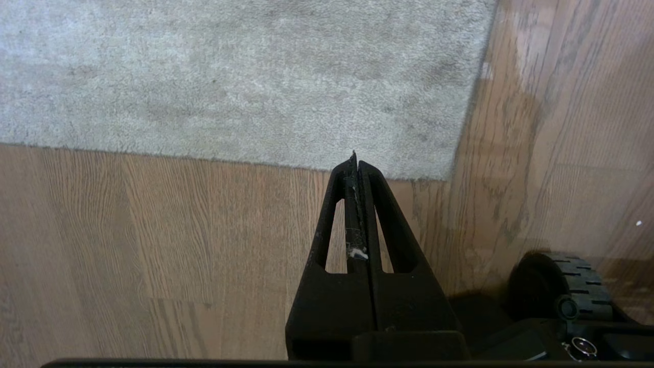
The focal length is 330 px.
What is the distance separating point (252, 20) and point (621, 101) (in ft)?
1.62

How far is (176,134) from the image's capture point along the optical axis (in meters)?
0.47

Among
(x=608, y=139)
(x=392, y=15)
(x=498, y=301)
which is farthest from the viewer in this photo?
(x=498, y=301)

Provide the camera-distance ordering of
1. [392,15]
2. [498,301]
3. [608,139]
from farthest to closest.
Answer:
[498,301]
[608,139]
[392,15]

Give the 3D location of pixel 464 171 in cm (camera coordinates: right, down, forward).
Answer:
(20.3, -2.8, 48.5)

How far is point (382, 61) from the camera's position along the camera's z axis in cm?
41.3

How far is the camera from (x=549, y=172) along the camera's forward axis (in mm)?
480

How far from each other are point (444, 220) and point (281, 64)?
335mm

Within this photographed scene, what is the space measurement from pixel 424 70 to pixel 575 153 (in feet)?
0.84

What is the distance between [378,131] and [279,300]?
352 millimetres

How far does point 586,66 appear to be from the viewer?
41.8 cm

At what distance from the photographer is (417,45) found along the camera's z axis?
404 mm

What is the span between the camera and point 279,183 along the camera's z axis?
0.50 m

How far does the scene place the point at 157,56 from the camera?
0.42 meters

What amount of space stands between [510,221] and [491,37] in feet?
0.90

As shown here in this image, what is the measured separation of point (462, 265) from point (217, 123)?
449 millimetres

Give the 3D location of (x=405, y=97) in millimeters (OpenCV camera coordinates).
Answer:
(104, -121, 429)

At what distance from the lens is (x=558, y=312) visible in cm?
43.6

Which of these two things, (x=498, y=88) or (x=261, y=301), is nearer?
(x=498, y=88)

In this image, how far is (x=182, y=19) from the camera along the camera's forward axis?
1.328 ft

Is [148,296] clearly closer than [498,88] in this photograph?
No

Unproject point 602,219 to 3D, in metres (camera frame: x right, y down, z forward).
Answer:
(0.429, 0.043, 0.508)

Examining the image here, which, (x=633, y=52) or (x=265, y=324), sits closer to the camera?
(x=633, y=52)
